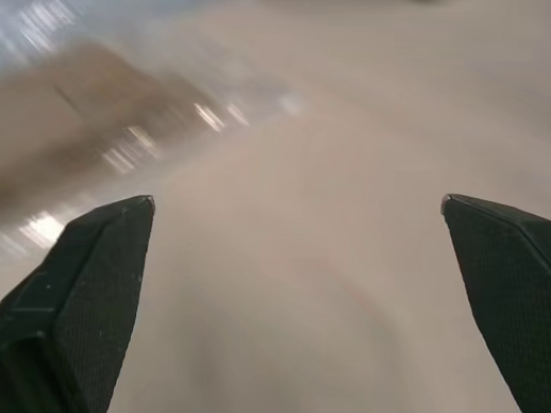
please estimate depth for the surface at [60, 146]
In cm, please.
approx. 27.3 cm
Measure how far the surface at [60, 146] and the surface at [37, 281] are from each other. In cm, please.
approx. 24.4 cm
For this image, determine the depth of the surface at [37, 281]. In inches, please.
approx. 2.4 in
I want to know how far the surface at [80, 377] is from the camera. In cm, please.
approx. 6.2 cm
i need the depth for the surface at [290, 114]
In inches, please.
approx. 12.2 in
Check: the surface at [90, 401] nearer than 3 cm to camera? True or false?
false
